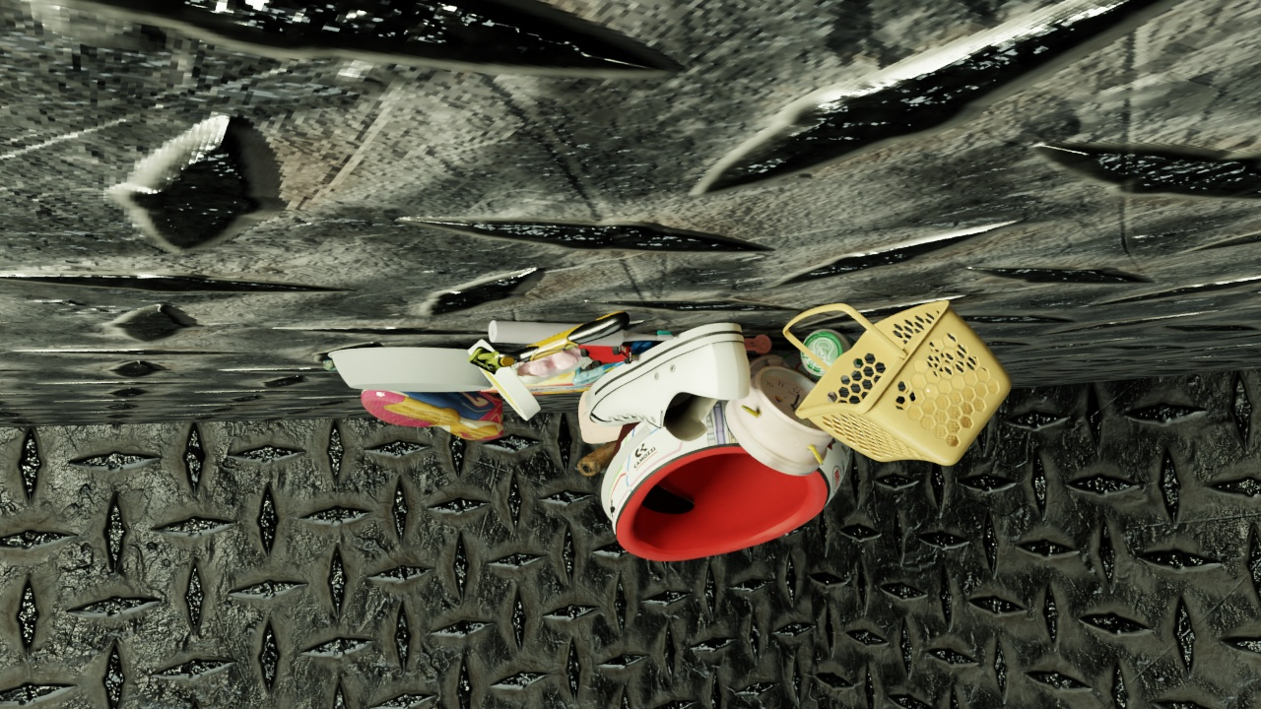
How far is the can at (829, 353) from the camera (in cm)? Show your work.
Endpoints: (803, 369), (841, 333)
Actual size ≈ 5.7 cm
Apparent size = sqrt((841 - 803)^2 + (369 - 333)^2) = 52 px
Focal length ≈ 900 px
Distance from the camera = focal length * actual size / apparent size = 900 * 5.7 / 52 = 98.7 cm
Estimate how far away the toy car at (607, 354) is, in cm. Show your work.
Endpoints: (581, 353), (631, 354)
Actual size ≈ 4.9 cm
Apparent size = sqrt((631 - 581)^2 + (354 - 353)^2) = 50 px
Distance from the camera = focal length * actual size / apparent size = 900 * 4.9 / 50 = 88.2 cm
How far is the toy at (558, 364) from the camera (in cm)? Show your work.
Endpoints: (518, 376), (582, 354)
Actual size ≈ 7.0 cm
Apparent size = sqrt((582 - 518)^2 + (376 - 354)^2) = 68 px
Distance from the camera = focal length * actual size / apparent size = 900 * 7.0 / 68 = 92.6 cm
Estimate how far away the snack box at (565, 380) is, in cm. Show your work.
Endpoints: (530, 391), (620, 363)
Actual size ≈ 12.4 cm
Apparent size = sqrt((620 - 530)^2 + (391 - 363)^2) = 94 px
Distance from the camera = focal length * actual size / apparent size = 900 * 12.4 / 94 = 118.7 cm
